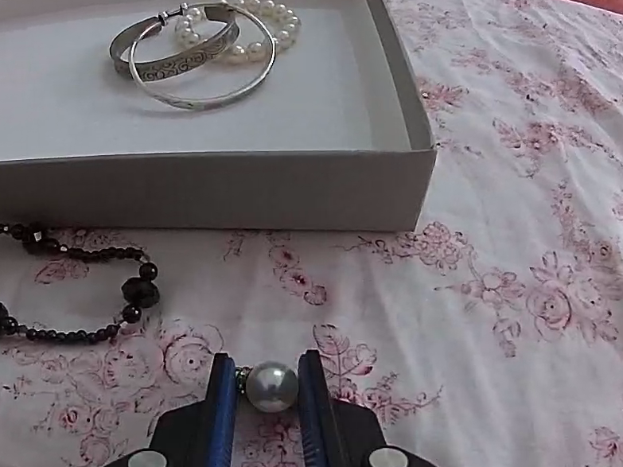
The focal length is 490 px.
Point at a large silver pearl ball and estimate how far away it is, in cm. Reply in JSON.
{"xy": [270, 383], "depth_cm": 11.8}
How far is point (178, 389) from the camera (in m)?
0.127
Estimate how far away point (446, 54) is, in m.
0.241
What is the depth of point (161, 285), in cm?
14.9
